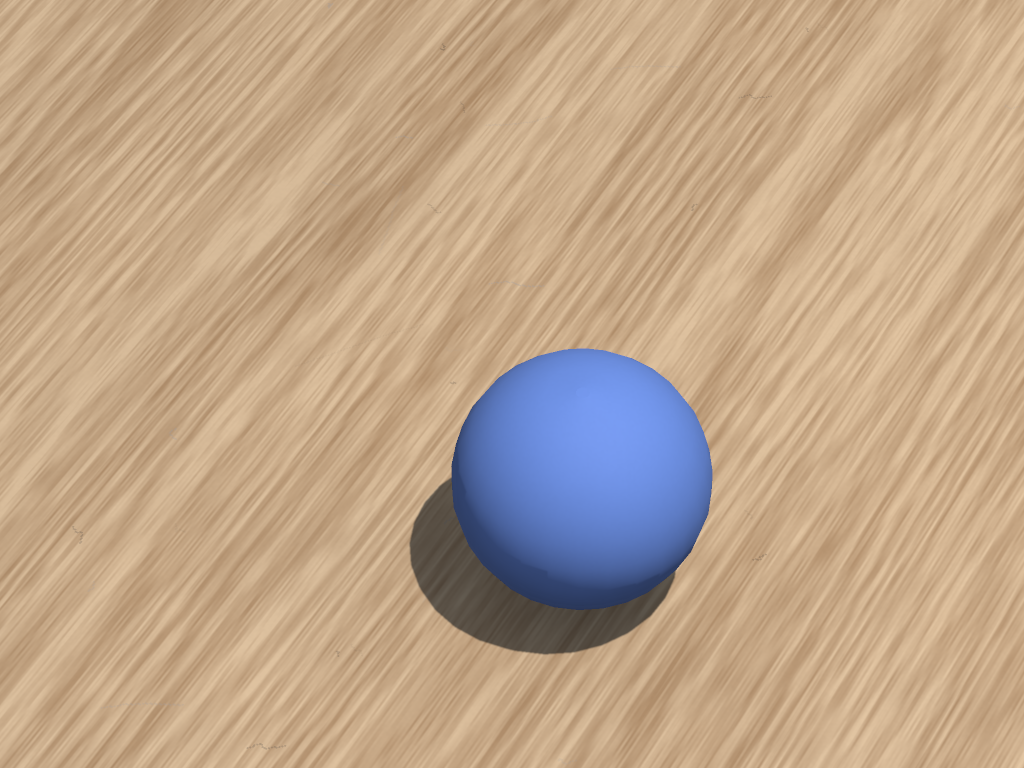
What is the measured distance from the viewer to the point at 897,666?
24.31 inches

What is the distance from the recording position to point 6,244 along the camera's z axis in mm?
688

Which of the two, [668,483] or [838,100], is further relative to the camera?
[838,100]

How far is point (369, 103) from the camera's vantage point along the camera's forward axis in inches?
28.13

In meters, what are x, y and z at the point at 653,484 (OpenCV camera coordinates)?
(0.025, 0.018, 0.596)

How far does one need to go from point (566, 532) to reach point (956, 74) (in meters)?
0.175

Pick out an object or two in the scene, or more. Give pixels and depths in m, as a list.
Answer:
- ball (581, 479): 0.593 m

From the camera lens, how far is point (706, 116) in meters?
0.711

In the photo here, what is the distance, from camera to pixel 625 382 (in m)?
0.602

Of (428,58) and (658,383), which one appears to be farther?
(428,58)

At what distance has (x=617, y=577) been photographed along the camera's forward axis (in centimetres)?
60.1

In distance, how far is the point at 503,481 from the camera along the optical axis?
0.597 m

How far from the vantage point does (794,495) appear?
0.644m

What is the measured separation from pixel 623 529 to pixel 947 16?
0.186 metres

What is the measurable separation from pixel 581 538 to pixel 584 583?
0.010m

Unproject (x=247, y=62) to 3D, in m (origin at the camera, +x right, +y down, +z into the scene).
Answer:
(-0.056, -0.068, 0.723)

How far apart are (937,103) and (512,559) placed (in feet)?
0.551

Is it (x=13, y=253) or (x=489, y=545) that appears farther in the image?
(x=13, y=253)
